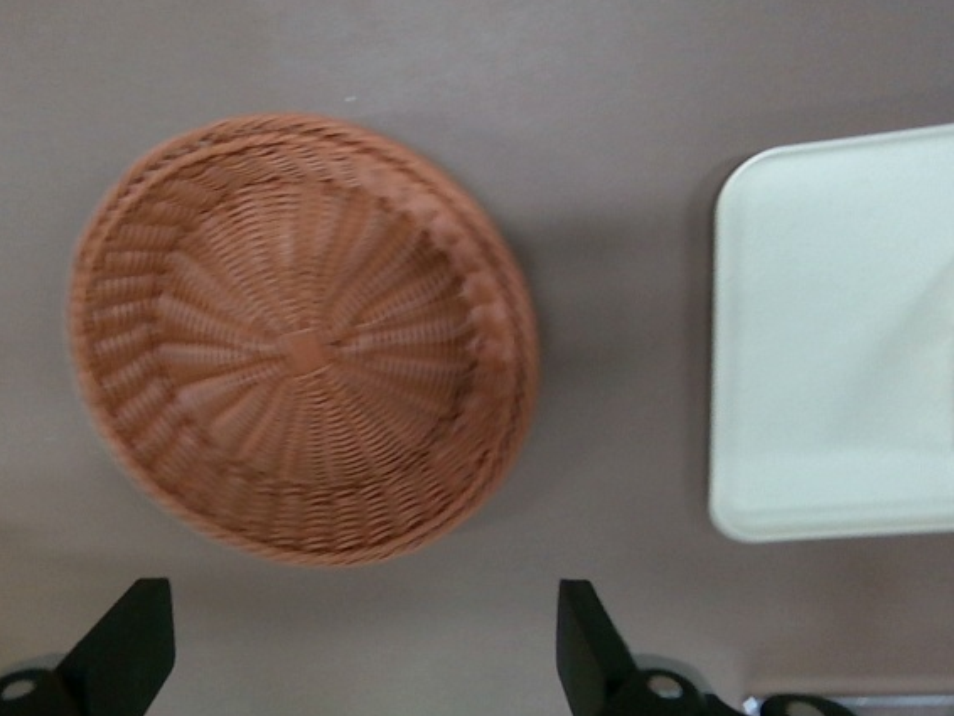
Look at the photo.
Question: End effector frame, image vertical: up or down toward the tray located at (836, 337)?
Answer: up

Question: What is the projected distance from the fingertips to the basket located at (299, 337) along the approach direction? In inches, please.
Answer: approximately 11.3 inches

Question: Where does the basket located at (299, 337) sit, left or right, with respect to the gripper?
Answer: left

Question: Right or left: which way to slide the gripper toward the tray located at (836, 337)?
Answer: right

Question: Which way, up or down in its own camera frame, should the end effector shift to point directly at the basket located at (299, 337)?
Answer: up

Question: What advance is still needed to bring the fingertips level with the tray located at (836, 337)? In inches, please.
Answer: approximately 10.2 inches

